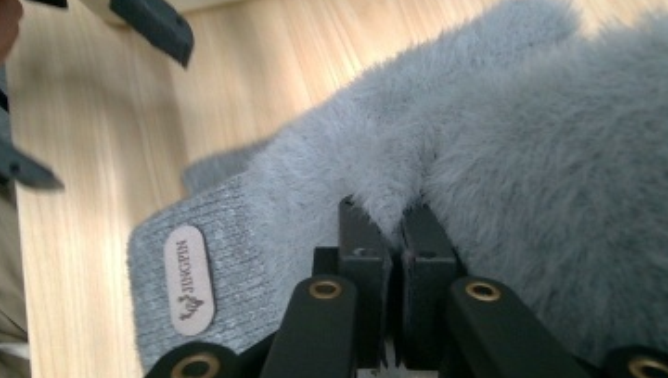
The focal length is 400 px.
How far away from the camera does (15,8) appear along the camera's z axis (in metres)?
0.21

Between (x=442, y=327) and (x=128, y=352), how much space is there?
0.20m

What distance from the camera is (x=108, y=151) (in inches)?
9.82

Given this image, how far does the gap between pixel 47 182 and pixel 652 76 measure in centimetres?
18.1

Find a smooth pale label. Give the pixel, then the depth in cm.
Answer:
(190, 280), 21.3 cm

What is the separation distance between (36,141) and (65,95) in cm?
3.5

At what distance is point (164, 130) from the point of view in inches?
9.95

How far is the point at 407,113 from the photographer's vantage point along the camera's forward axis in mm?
128

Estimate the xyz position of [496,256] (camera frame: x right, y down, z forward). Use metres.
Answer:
(0.035, 0.014, 0.085)

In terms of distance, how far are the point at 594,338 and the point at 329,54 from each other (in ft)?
0.76

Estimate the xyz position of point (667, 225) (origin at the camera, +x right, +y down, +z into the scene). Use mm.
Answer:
(56, 6, 67)

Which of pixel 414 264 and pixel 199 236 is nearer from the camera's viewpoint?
pixel 414 264

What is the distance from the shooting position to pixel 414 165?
0.10m

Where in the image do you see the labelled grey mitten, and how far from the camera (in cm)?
(540,158), 8.4 cm

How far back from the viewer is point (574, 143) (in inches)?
3.16

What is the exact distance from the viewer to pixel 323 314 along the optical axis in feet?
0.21

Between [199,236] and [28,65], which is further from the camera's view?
[28,65]

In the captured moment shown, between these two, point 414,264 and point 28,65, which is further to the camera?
point 28,65

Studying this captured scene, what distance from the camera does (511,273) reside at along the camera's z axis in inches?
3.25
